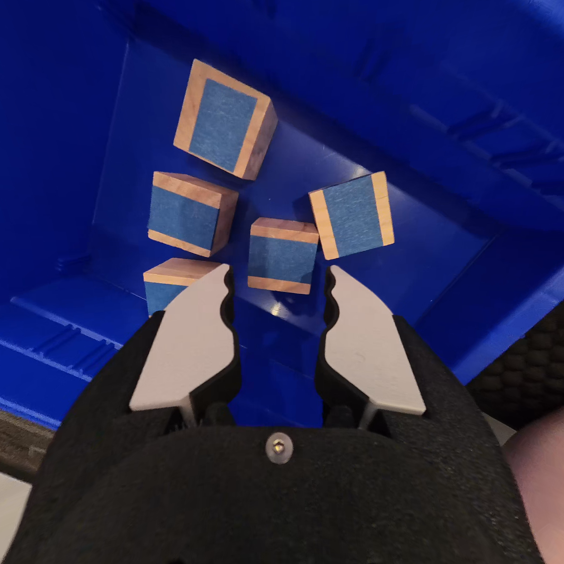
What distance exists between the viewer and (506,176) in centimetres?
11.0

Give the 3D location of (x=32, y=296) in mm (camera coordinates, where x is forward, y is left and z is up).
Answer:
(158, 167, -10)

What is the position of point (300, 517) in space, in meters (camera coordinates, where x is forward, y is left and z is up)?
(0.041, -0.003, -0.040)

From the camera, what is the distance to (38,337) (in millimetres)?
142

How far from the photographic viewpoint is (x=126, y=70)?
0.14 m

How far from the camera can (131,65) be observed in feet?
0.47

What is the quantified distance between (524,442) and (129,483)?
280mm

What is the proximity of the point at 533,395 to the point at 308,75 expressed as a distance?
0.28 metres

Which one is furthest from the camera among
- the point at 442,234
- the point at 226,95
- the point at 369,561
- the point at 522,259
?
the point at 442,234

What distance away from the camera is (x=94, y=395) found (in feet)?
0.20

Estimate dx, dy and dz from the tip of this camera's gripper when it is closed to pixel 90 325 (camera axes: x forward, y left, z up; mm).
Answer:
(17, 130, -38)

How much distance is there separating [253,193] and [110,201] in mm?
107

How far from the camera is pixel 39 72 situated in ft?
0.36

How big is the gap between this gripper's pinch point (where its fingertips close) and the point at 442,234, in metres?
0.12

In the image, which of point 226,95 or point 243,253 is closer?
point 226,95

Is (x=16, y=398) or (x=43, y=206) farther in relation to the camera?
(x=43, y=206)

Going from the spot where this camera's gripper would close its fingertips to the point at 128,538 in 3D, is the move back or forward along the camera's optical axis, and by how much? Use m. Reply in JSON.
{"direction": "back", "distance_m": 0.106}

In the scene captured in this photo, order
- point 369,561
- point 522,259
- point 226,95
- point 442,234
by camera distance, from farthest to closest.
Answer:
point 442,234
point 522,259
point 226,95
point 369,561

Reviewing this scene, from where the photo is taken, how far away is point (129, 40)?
0.456 ft

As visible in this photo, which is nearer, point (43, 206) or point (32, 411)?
point (32, 411)

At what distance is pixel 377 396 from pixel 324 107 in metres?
0.15

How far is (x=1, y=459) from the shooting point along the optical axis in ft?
5.46

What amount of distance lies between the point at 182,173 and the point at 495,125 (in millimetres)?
167

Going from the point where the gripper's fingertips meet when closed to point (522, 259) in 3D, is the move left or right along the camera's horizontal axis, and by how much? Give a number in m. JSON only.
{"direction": "right", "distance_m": 0.144}

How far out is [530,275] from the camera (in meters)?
0.13

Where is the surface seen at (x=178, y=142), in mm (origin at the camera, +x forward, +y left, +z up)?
(122, 53, 72)

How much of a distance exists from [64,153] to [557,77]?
21.5 cm
